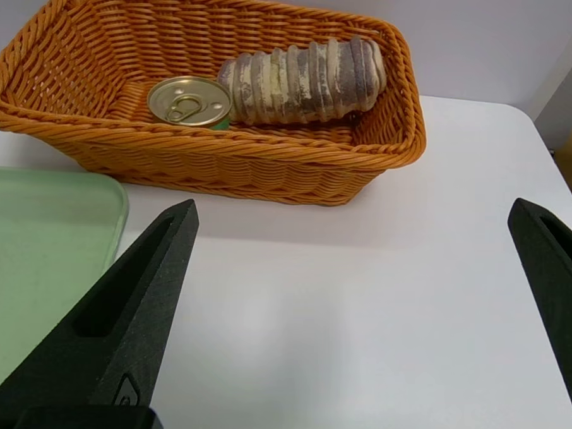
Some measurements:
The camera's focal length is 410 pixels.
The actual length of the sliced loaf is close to 0.135 m.
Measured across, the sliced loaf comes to 0.067 m.
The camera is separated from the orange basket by 0.288 m.
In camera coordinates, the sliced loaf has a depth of 0.348 m.
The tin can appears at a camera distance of 0.340 m.
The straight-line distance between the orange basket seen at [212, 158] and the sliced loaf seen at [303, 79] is 0.116 m.
